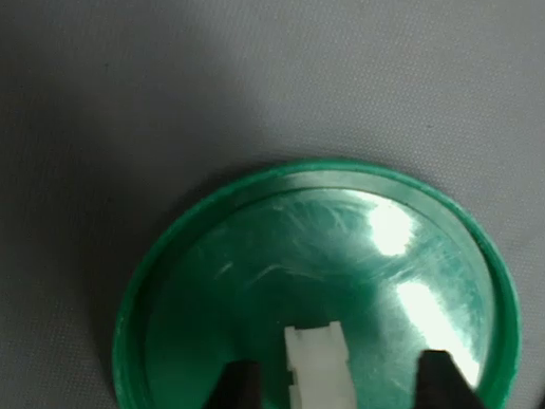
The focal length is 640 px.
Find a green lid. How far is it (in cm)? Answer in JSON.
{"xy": [298, 248], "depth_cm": 12.5}
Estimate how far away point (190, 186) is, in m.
0.121
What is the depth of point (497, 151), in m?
0.127
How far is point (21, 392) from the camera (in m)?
0.129
